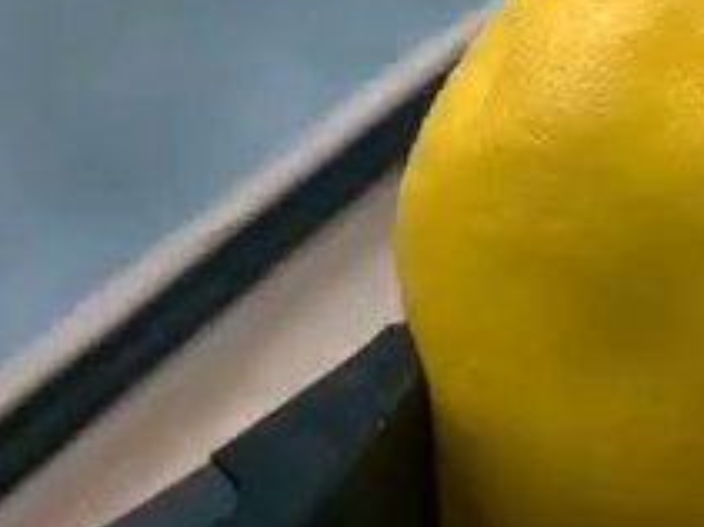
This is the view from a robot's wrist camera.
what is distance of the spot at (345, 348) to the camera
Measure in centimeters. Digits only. 46.1
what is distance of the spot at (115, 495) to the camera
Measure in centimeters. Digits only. 43.4
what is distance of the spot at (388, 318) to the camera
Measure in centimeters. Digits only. 46.9
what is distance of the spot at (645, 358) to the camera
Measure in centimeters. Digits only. 8.0
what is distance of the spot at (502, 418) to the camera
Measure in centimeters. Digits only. 8.8
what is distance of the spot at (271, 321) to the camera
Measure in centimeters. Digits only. 47.0
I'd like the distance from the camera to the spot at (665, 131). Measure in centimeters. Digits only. 7.8
